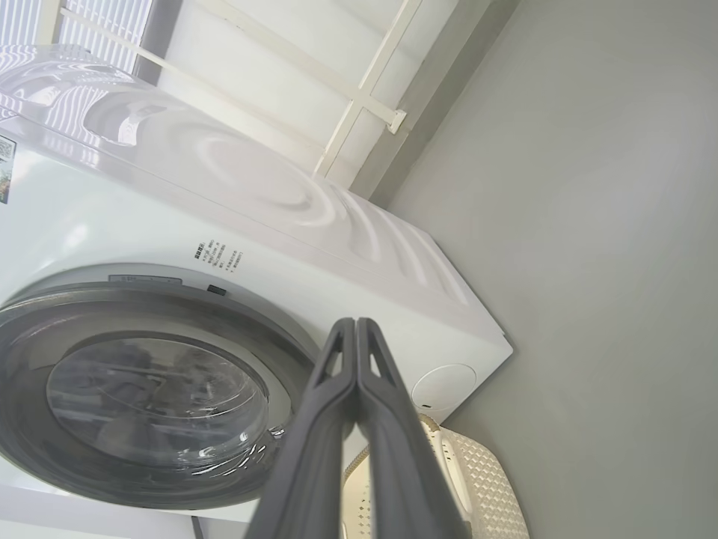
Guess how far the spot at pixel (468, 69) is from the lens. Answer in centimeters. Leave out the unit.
112.5

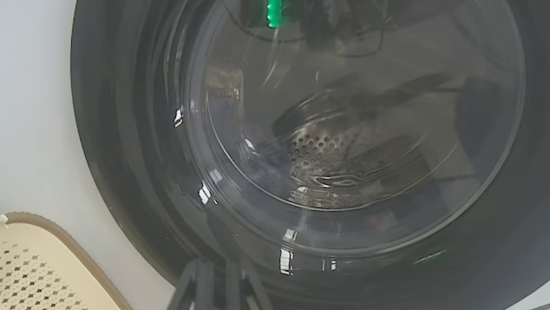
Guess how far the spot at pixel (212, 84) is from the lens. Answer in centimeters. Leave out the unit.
41.4

